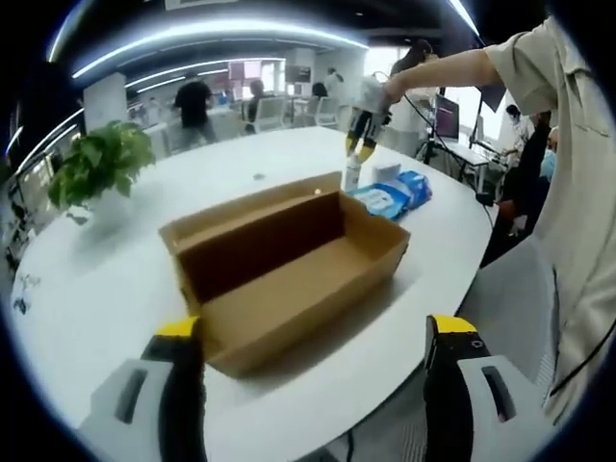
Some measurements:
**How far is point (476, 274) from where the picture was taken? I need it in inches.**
The camera depth at point (476, 274) is 13.0 in.

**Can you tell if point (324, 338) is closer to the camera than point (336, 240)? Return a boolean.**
True

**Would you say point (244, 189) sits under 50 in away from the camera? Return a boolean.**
True

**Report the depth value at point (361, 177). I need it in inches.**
Point (361, 177) has a depth from the camera of 24.5 in.

